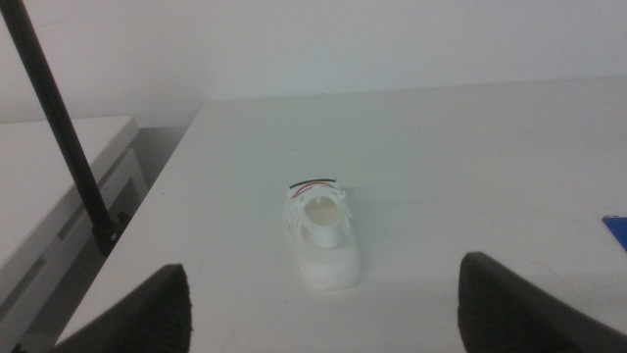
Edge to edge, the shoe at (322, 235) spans 45 millimeters.
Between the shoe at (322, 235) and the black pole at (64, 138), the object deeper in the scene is the black pole.
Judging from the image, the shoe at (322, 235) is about 92 millimeters long.
